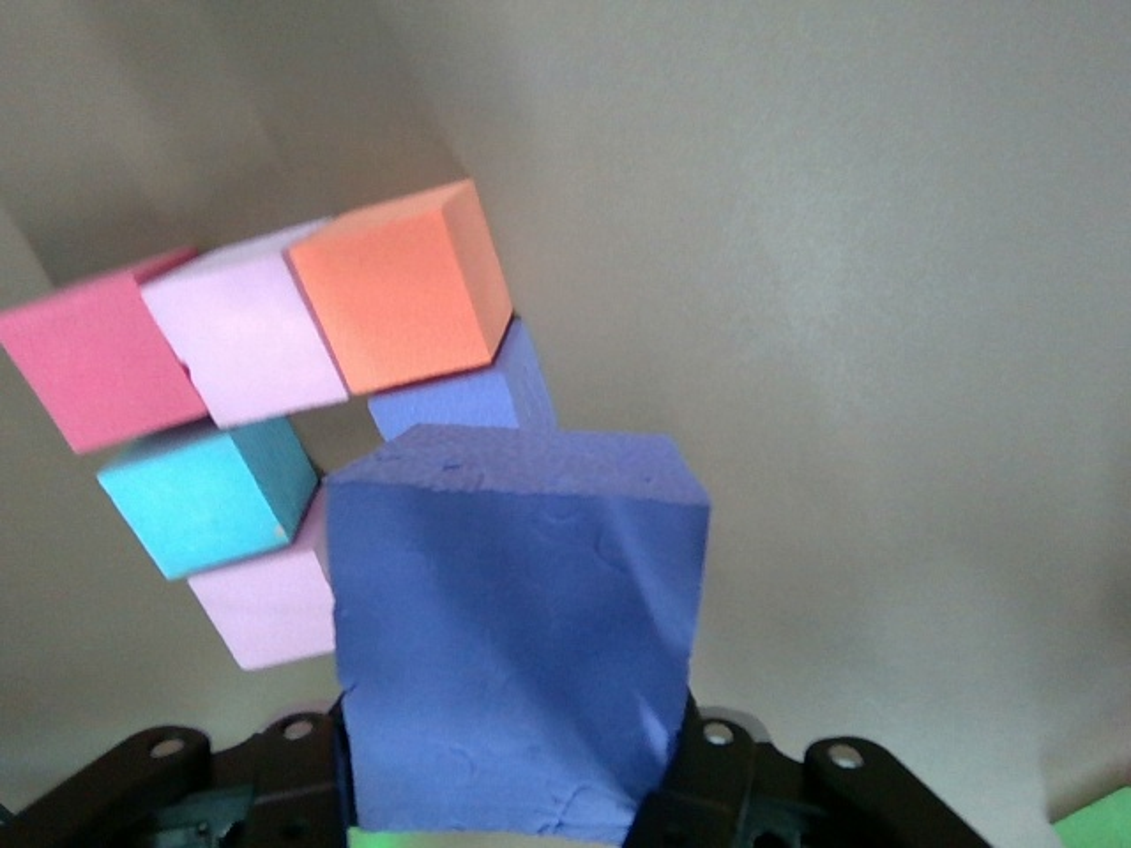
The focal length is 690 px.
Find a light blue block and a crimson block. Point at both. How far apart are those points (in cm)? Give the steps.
Light blue block: at (204, 495), depth ~ 30.0 cm
Crimson block: at (98, 361), depth ~ 27.0 cm
Difference across the image ~ 6.2 cm
Depth difference = 30.0 - 27.0 = 3.0 cm
Total distance = sqrt(difference across the image**2 + depth difference**2) = sqrt(6.2**2 + 3.0**2) = 6.9 cm
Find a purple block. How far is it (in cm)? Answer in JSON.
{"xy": [513, 636], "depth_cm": 10.8}
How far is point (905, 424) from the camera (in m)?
0.33
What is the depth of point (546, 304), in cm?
31.0
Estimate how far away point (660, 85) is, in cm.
26.4
